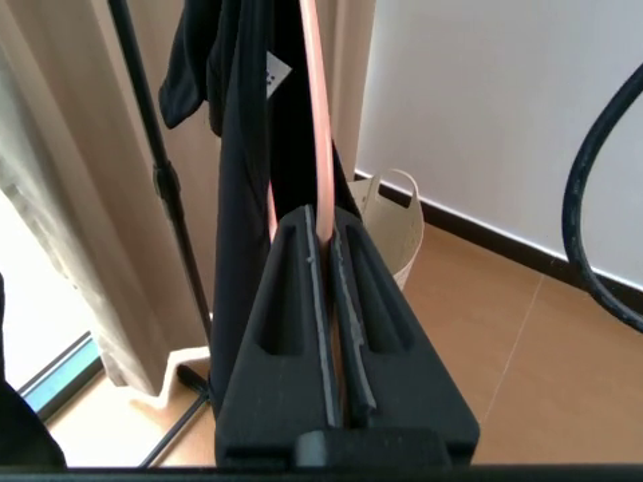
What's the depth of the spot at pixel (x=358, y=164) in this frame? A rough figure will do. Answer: The camera is 174 cm from the spot at pixel (x=358, y=164).
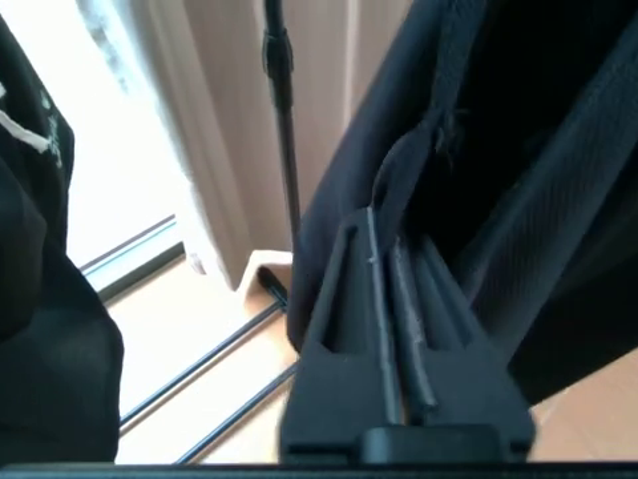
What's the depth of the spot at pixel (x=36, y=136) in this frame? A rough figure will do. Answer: The camera is 43 cm from the spot at pixel (x=36, y=136).
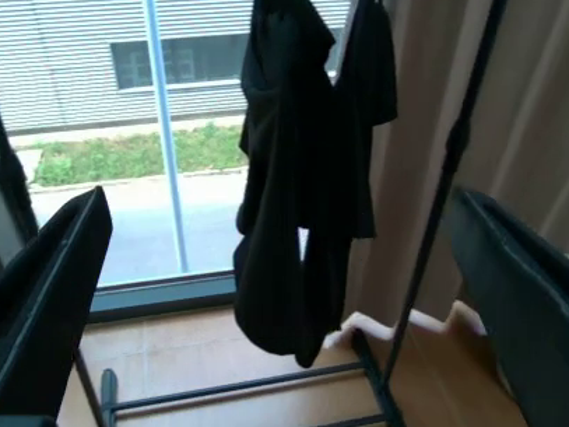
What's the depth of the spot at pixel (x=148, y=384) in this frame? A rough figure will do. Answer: The camera is 132 cm from the spot at pixel (x=148, y=384).
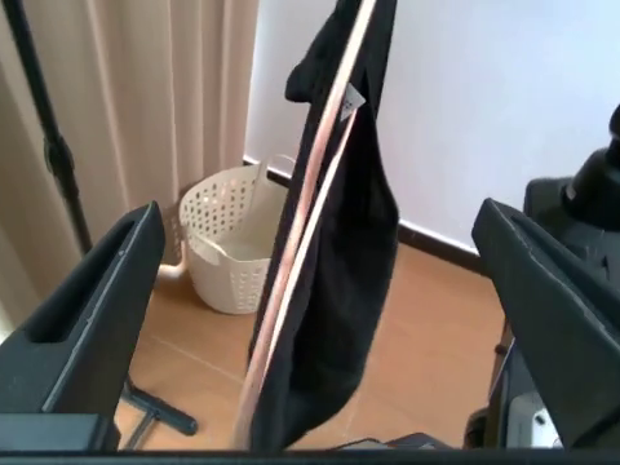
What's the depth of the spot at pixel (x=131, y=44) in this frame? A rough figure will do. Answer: The camera is 90 cm from the spot at pixel (x=131, y=44).
